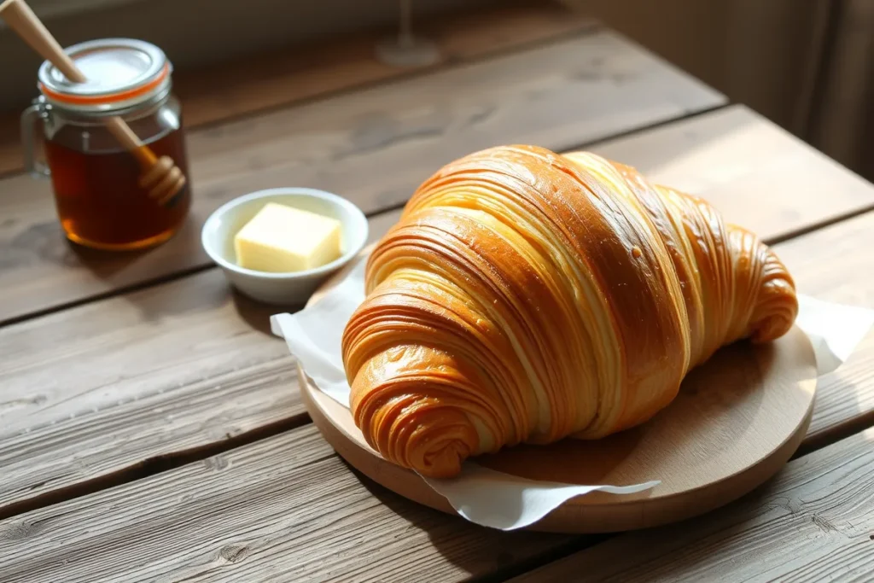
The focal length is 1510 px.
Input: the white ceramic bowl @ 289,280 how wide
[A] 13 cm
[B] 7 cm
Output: B
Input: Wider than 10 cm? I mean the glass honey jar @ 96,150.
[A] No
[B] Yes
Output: A
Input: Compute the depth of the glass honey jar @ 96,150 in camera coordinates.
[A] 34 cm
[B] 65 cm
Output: B
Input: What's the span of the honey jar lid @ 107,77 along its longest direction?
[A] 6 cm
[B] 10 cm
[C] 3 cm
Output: A
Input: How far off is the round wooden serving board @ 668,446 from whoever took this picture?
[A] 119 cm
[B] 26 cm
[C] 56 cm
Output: C
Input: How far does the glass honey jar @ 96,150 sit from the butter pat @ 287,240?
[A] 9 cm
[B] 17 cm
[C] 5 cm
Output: A
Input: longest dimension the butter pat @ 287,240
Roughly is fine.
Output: 5 cm.
